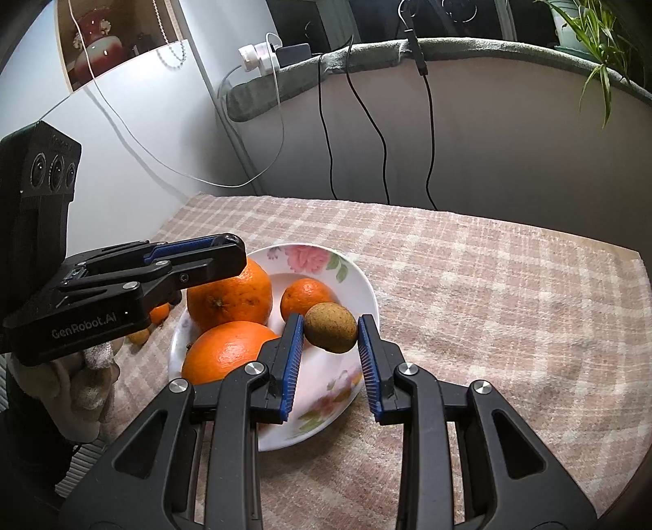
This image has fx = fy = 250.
* **depth gap point (300, 103) vs point (373, 97) (cm):** 7.2
* **point (491, 233)/point (222, 330) closer to camera:** point (222, 330)
* **point (418, 378) observed depth (cm):** 7.2
* **point-to-point distance point (222, 330)–point (300, 103) (cm):** 40.6
* **point (205, 260) vs point (395, 281) farther:** point (395, 281)
